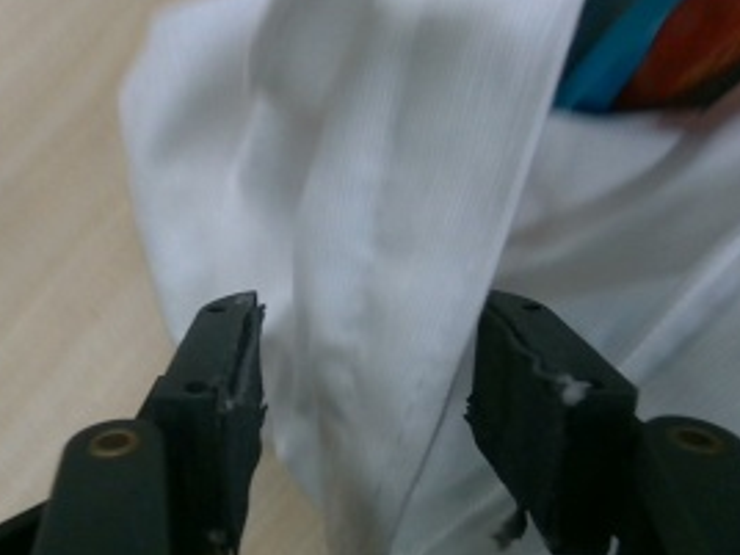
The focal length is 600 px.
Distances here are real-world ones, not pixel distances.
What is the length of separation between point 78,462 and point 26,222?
13.7 cm

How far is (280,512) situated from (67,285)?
90 mm

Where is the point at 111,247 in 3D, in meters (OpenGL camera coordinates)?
(-0.077, 0.009, -0.174)

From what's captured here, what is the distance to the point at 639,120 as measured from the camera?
173mm

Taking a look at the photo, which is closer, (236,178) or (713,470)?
(713,470)

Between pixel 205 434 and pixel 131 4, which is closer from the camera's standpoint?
pixel 205 434

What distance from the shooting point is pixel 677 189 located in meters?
0.168

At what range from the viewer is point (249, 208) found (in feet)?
0.583

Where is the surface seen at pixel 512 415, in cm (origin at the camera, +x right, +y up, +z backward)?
(2.1, -2.0, -8.9)

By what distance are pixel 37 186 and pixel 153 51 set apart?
0.054m

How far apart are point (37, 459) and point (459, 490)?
4.65 inches

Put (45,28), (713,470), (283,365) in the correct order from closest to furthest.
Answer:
(713,470) → (283,365) → (45,28)

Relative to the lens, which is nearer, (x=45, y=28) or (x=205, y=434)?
(x=205, y=434)

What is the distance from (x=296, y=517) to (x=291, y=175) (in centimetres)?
9.7

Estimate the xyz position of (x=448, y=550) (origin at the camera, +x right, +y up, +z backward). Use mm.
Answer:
(21, -75, -164)

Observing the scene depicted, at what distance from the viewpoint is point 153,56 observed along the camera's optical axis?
180 mm

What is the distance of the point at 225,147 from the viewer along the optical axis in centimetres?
18.2

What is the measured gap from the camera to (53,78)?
0.183m

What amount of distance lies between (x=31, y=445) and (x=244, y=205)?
92 mm

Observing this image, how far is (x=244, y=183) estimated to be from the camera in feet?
0.587

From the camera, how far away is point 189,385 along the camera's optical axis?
75 millimetres

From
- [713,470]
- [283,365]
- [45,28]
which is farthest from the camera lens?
[45,28]

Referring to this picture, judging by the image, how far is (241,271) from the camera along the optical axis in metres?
0.174
